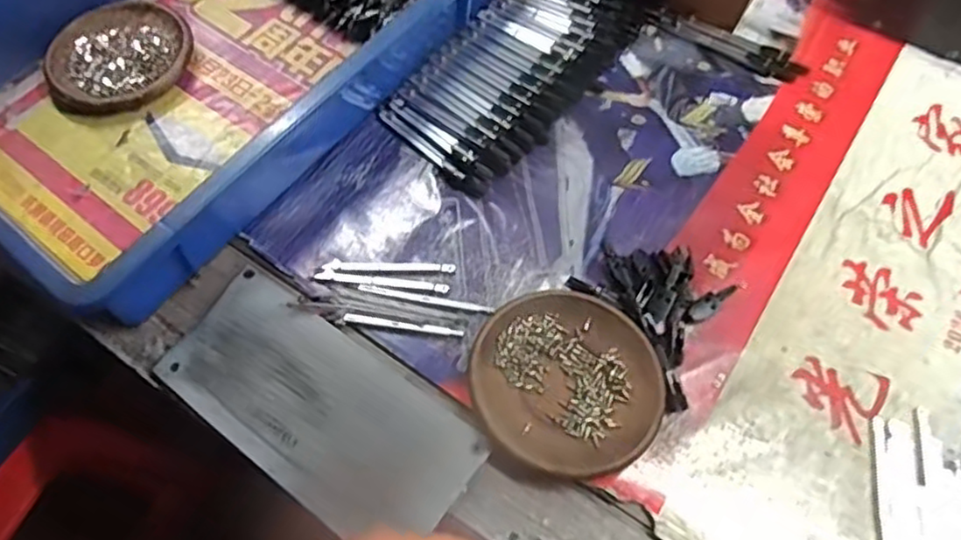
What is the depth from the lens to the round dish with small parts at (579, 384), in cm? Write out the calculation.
Opposite edges: (466, 382), (667, 382)
Actual span parallel to the image plane ≈ 12.5 cm
Span in pixels = 667 - 466 = 201 px
Focal length ≈ 670 px
Distance from the camera = focal length × actual span / span in pixels = 670 × 12.5 / 201 = 41.7 cm
